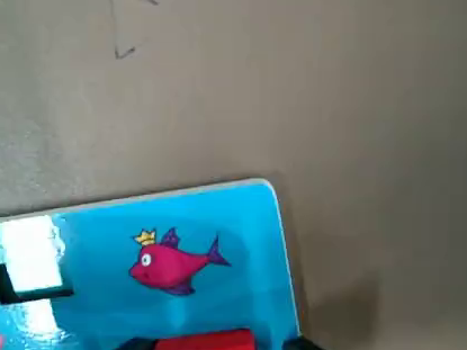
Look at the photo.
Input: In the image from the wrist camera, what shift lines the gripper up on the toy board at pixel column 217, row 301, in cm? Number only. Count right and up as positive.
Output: (-0.2, 1.7)
